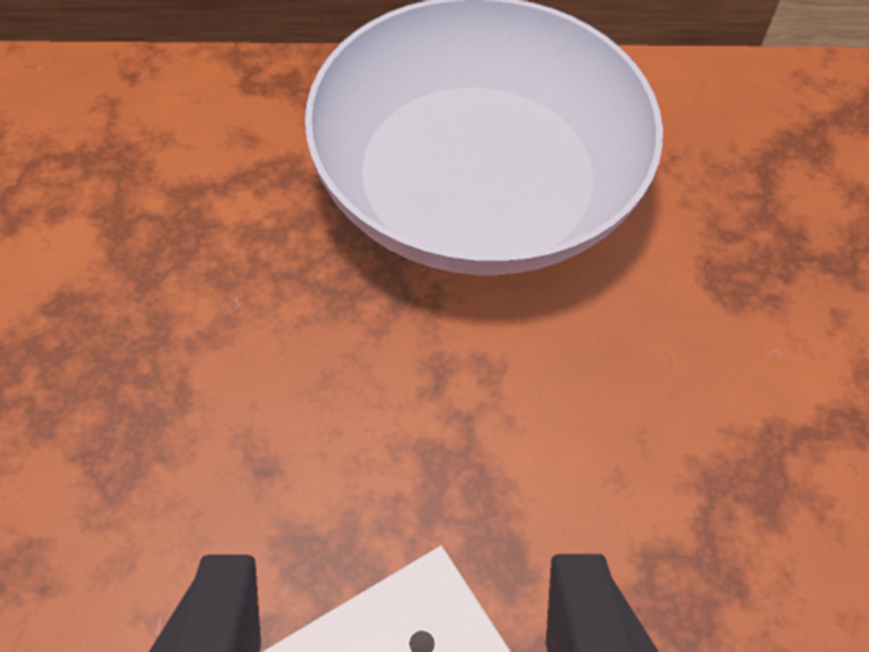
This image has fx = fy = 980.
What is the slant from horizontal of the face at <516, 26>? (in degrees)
Approximately 69°
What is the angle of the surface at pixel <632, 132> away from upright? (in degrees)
Approximately 29°
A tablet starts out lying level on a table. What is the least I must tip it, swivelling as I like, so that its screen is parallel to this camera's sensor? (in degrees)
Approximately 32°
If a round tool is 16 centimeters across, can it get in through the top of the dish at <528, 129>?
No
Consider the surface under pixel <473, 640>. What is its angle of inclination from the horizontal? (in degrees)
Approximately 0°
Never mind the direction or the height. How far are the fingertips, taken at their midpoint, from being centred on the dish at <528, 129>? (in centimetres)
Approximately 18 centimeters
